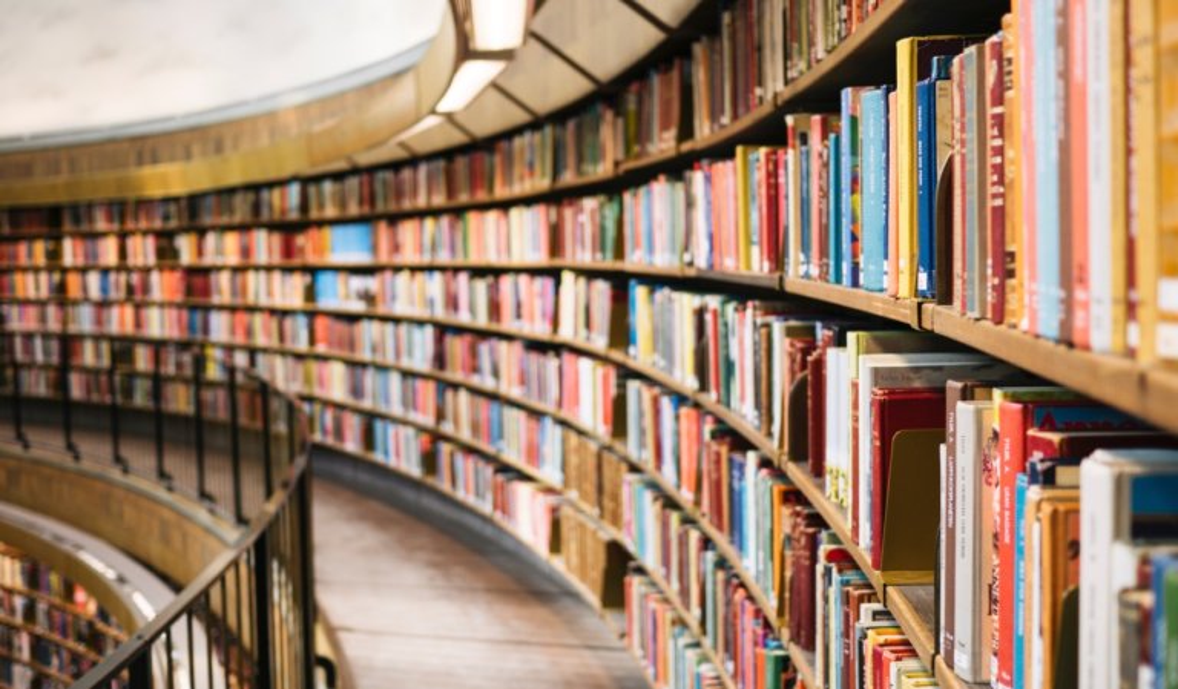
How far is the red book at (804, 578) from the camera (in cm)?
230.5
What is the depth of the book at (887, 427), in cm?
168.4
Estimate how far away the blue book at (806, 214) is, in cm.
227.0
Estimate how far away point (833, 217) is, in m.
2.06
